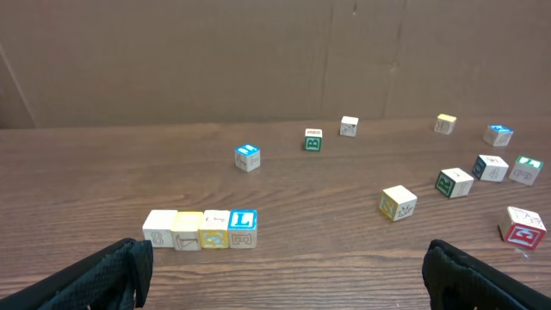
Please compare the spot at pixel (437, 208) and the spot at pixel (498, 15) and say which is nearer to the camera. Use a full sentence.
Of the spot at pixel (437, 208) and the spot at pixel (498, 15), the camera is closer to the spot at pixel (437, 208).
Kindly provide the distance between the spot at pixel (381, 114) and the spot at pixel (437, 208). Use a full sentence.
Going straight from the spot at pixel (381, 114) to the spot at pixel (437, 208) covers 30.8 centimetres.
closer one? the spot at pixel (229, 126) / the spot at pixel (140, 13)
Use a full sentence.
Between the spot at pixel (229, 126) and the spot at pixel (140, 13), the one closer to the camera is the spot at pixel (140, 13).
